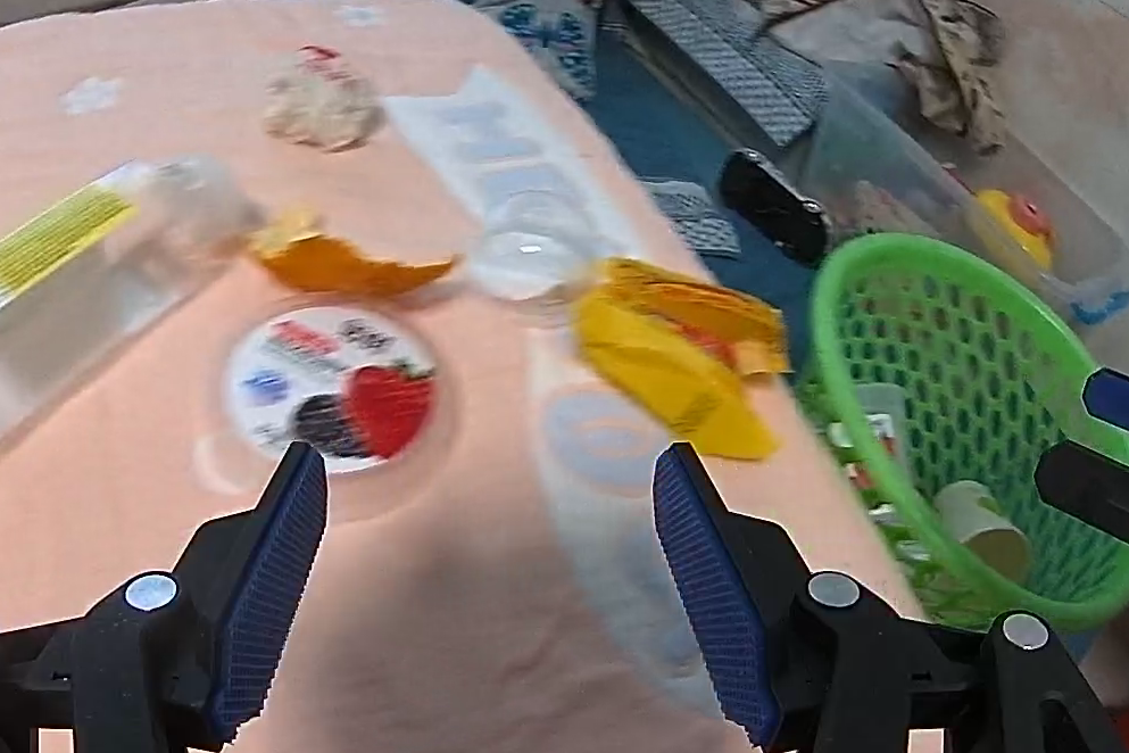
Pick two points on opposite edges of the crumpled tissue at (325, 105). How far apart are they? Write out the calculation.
Real size ≈ 5.2 cm
Opposite edges: (315, 148), (339, 54)
Size in the image = √((339 - 315)² + (148 - 54)²) = 97 px
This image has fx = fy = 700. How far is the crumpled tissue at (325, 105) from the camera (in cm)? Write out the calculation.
Distance from the camera = focal length · real size / size in the image = 700 · 5.2 / 97 = 37.5 cm
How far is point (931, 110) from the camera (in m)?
0.854
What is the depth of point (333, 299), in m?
0.273
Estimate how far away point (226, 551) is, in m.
0.085
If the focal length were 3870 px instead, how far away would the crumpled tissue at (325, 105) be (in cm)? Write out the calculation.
Distance from the camera = focal length · real size / size in the image = 3870 · 5.2 / 97 = 207.5 cm
